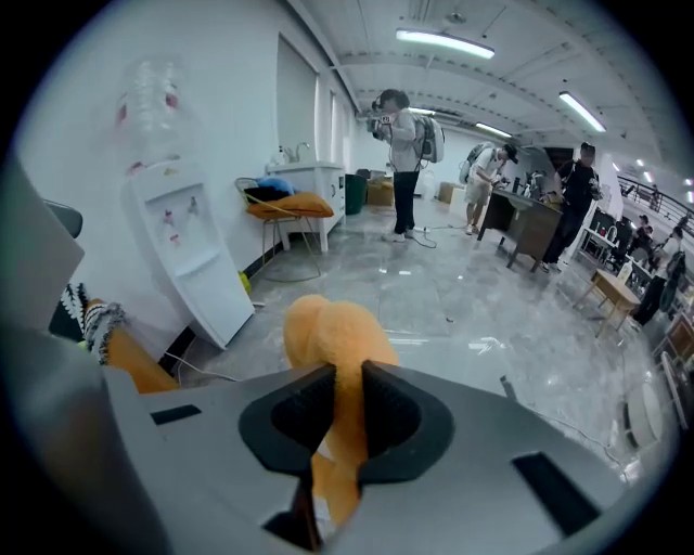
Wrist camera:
How much distance lies between the spot at [238, 208] and the orange pillow at [331, 336], point to point?
(a) 4.80 m
(b) 1.37 m
(c) 8.99 m
(d) 2.56 m
(b)

Give me the range from the camera to the orange pillow at [331, 336].
(a) 0.10 m
(b) 0.17 m
(a)

If I'm looking through this camera, how far away is the spot at [283, 287]?
(a) 0.72 m
(b) 0.44 m
(c) 0.26 m
(d) 1.18 m
(d)

